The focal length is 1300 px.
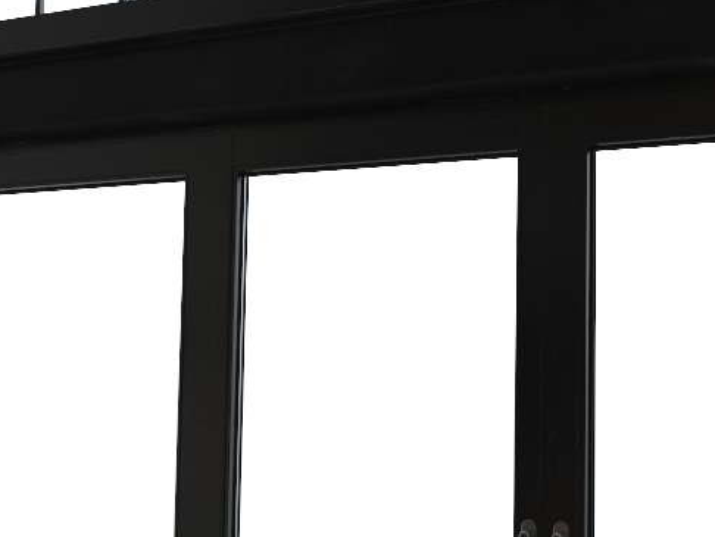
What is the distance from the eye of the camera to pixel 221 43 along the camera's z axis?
3708 mm

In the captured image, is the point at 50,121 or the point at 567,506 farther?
the point at 50,121

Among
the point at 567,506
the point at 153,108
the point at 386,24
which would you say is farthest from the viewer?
the point at 153,108

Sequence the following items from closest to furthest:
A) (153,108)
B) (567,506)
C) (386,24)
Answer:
(567,506)
(386,24)
(153,108)

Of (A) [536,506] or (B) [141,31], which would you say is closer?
(A) [536,506]

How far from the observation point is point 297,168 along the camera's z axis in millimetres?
3623

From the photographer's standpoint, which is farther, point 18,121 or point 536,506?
point 18,121

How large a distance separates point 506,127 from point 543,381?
653 mm

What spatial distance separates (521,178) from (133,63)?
4.12ft

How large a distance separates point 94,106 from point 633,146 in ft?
5.30

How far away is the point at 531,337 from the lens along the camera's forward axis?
10.7ft

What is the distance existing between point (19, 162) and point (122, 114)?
1.44 feet

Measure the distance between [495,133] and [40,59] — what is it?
1.51m

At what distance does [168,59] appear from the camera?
149 inches

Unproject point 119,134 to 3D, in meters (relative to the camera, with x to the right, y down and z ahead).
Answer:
(-0.72, -0.40, 3.90)

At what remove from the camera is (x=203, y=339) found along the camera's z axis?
368cm

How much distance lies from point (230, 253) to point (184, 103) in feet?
1.51

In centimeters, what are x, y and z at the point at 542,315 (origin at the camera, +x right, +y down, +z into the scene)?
(46, 12, 325)

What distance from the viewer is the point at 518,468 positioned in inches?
128

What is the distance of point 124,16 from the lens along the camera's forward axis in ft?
12.8

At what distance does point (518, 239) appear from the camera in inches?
130

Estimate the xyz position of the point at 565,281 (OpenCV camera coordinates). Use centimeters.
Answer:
(51, 3, 323)

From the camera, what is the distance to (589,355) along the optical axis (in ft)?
10.5
